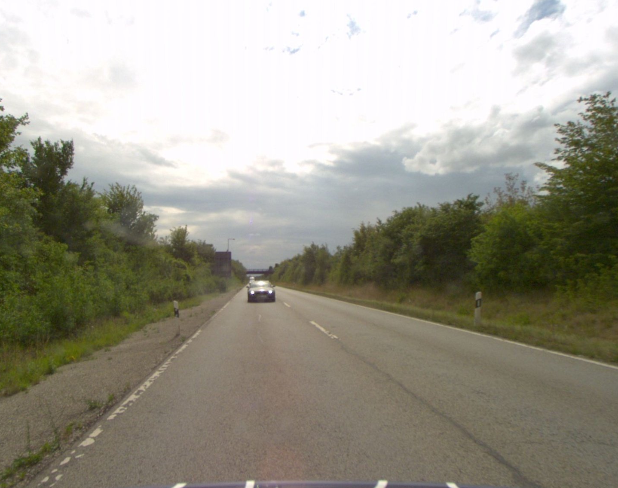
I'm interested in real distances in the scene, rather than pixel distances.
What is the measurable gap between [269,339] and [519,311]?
380 inches

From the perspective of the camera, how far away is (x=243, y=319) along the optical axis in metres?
15.4

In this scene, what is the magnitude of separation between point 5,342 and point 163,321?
9771mm

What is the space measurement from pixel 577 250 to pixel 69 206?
20242 mm

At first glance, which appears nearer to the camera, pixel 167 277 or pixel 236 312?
pixel 236 312

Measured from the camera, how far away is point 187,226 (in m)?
51.6

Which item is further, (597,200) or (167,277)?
(167,277)

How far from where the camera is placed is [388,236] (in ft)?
109

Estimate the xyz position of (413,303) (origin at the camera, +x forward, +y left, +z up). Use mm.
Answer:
(22241, -5453, -3370)

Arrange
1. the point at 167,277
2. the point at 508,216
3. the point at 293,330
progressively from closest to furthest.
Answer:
the point at 293,330 → the point at 508,216 → the point at 167,277

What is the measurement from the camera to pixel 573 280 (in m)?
14.7

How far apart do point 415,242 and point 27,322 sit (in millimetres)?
20354

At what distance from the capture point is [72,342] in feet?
33.0

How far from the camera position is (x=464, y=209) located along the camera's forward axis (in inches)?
936

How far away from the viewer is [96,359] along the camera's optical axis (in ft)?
29.8

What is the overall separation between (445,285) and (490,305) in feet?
17.7

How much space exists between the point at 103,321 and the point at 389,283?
21.4 metres

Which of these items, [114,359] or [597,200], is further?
[597,200]

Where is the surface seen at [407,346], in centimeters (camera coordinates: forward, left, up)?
(922, -217, -238)

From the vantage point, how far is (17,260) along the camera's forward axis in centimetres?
1130

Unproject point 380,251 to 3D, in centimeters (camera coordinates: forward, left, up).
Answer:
(3249, -539, -77)

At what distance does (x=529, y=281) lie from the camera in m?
16.2

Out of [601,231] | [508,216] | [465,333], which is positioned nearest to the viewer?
[465,333]
